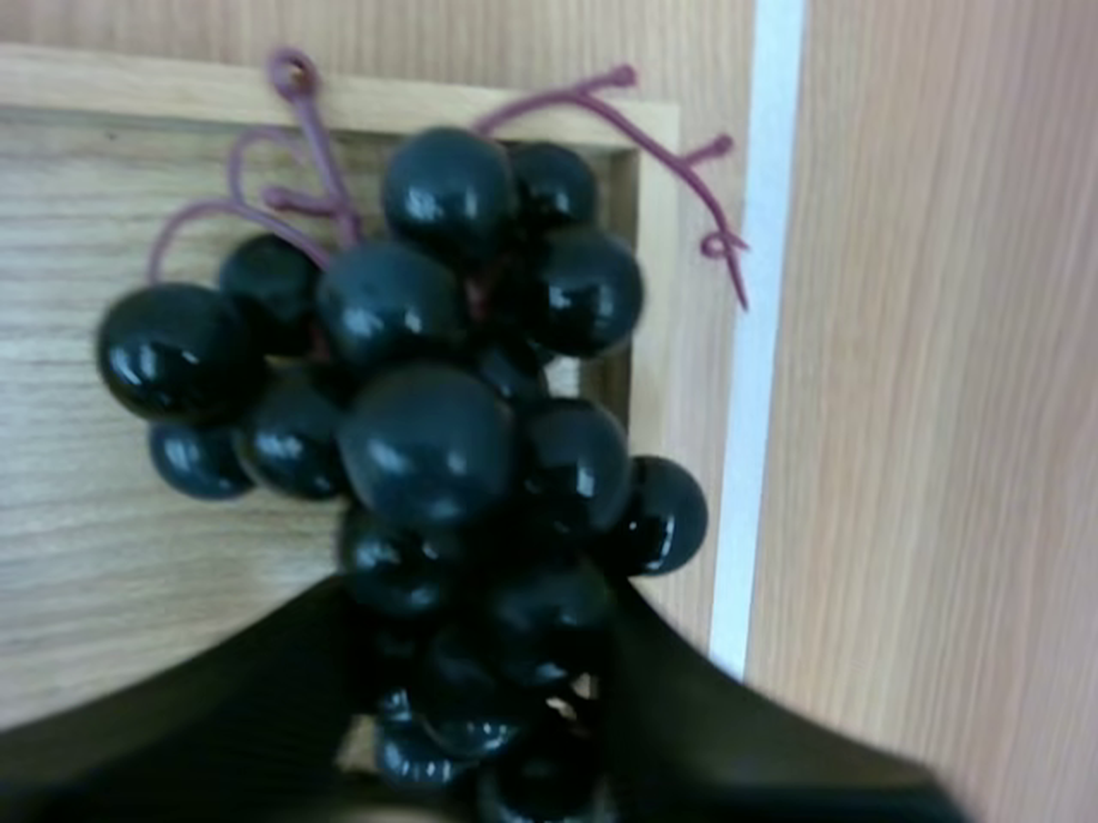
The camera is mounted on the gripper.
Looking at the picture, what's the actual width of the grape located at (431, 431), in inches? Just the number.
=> 0.8
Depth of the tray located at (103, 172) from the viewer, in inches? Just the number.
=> 4.4
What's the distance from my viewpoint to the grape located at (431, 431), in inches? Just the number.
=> 3.0
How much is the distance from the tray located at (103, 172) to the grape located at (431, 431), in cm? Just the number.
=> 8.4
